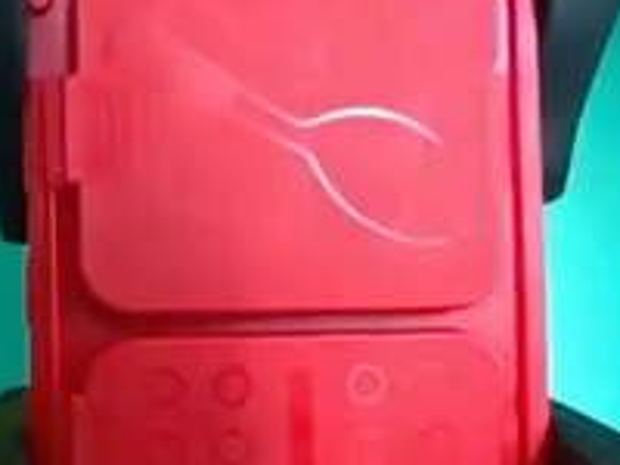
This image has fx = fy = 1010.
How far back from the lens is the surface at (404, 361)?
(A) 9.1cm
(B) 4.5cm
A
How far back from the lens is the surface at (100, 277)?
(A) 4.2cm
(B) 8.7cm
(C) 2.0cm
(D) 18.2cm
B
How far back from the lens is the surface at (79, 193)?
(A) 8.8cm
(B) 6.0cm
A
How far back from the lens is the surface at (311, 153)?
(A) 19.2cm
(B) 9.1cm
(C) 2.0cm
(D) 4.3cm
B
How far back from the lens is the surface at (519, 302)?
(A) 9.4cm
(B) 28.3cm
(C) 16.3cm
A
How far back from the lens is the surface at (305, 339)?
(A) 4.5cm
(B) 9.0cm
B
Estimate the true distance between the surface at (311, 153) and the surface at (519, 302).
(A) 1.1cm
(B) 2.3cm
B
